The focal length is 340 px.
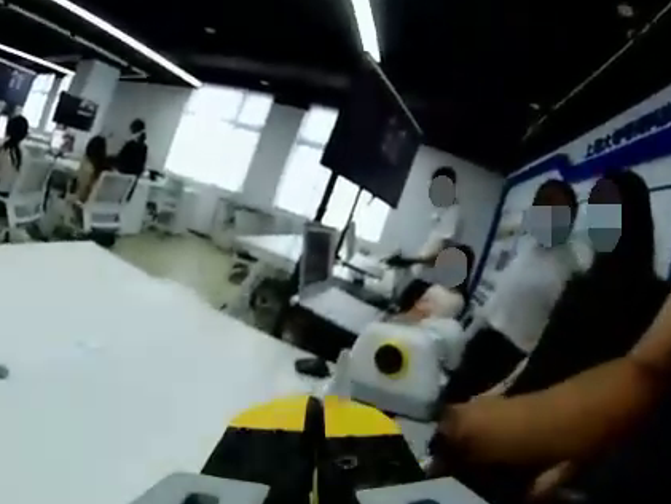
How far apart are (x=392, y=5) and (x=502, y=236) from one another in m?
2.702

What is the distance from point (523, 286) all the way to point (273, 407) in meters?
1.196

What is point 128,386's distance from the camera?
488 millimetres

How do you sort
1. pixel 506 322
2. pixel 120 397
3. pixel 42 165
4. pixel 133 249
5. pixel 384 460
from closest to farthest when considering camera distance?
pixel 384 460
pixel 120 397
pixel 506 322
pixel 42 165
pixel 133 249

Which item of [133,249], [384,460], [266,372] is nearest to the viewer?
[384,460]

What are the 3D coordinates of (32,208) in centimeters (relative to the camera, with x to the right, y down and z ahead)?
(-224.6, -29.4, 173.9)

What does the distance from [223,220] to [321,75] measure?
2.326 metres

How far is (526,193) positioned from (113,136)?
6.294m

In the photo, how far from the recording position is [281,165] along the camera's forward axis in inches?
178.25

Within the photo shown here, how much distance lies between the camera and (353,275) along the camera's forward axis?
6.159 ft

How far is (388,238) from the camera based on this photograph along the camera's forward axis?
4331 millimetres

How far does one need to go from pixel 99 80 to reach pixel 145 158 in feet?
9.486

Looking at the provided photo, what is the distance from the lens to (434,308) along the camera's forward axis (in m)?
1.766

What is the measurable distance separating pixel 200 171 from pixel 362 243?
8.552ft

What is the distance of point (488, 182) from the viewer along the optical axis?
4.183m

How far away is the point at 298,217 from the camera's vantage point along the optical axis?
446.4cm

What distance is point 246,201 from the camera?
4573mm

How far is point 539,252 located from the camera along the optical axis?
3.613 feet

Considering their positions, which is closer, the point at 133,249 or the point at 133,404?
the point at 133,404

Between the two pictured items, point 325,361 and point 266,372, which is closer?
point 266,372

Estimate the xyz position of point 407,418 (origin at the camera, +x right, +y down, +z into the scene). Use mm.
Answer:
(55, 125, 227)

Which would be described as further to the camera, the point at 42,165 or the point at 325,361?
the point at 42,165

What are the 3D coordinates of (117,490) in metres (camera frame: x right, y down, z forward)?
(-0.268, 0.310, 0.279)
